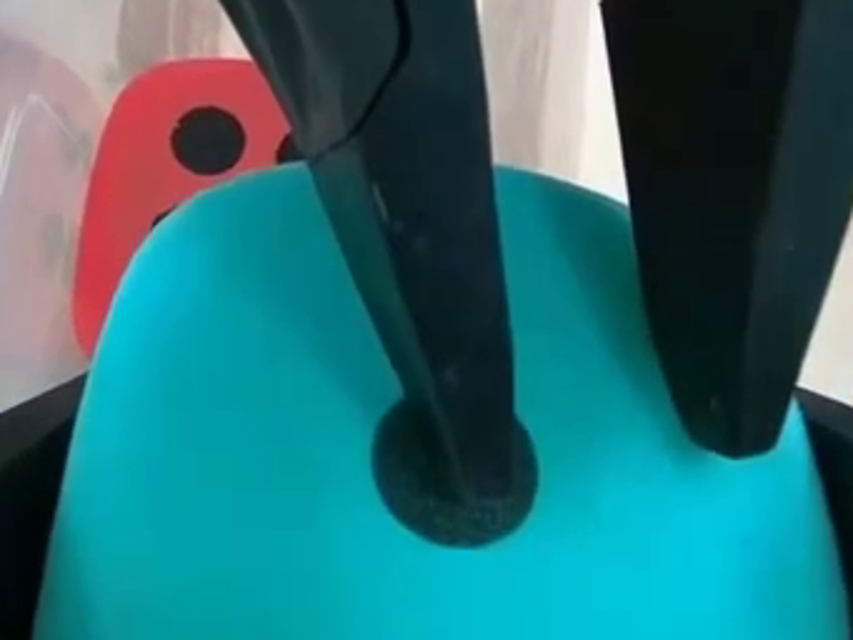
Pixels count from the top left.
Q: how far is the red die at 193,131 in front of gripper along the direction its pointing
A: Around 10.2 centimeters.
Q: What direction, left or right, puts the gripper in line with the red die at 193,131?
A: Left.
